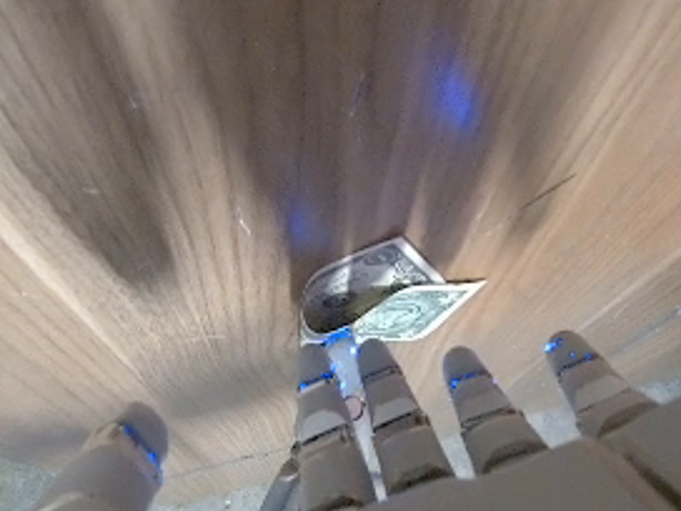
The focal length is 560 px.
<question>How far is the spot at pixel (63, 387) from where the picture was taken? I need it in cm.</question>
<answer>24.4 cm</answer>
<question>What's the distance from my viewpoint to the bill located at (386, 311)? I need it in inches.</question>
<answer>10.4 in</answer>
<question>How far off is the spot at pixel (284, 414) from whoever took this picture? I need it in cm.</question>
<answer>39.9 cm</answer>
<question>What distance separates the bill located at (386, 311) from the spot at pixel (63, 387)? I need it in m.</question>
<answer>0.152 m</answer>
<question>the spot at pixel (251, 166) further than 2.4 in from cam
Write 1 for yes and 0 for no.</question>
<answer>1</answer>
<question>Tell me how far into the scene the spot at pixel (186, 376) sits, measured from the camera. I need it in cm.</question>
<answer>27.8 cm</answer>
